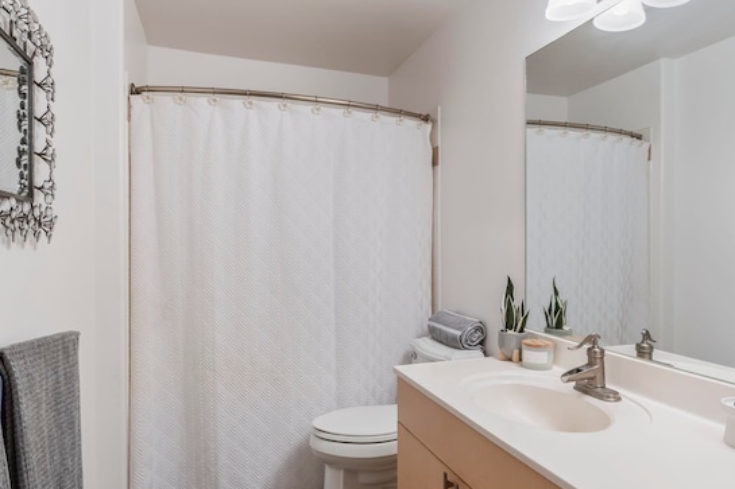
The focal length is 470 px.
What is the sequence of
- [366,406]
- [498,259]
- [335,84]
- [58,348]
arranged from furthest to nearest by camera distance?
[335,84]
[366,406]
[498,259]
[58,348]

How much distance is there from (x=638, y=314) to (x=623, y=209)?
322 mm

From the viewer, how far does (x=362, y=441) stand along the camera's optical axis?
6.23 ft

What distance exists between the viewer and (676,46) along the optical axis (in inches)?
48.9

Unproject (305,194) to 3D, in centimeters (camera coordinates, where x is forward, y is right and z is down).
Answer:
(227, -29, -24)

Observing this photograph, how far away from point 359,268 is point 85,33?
58.1 inches

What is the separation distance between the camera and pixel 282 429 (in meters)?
2.26

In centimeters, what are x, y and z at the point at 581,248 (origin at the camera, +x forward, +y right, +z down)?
(159, 74, 1)

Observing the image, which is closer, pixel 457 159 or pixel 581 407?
pixel 581 407

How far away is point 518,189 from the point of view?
182 cm

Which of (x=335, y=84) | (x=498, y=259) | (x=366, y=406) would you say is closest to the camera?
(x=498, y=259)

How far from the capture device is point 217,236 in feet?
7.09

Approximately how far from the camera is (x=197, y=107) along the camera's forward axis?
215cm

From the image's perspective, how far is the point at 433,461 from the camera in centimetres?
135

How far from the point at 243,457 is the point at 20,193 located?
1.51 m

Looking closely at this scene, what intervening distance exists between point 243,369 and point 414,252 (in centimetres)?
100

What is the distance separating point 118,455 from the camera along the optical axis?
79.3 inches

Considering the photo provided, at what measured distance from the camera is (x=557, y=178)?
1666 mm

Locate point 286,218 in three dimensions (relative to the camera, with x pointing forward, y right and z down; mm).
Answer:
(2247, -376, -121)

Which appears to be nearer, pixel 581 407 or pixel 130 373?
pixel 581 407

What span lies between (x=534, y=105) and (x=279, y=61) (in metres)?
1.82

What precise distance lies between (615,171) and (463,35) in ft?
3.65

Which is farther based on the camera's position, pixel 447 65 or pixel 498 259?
pixel 447 65
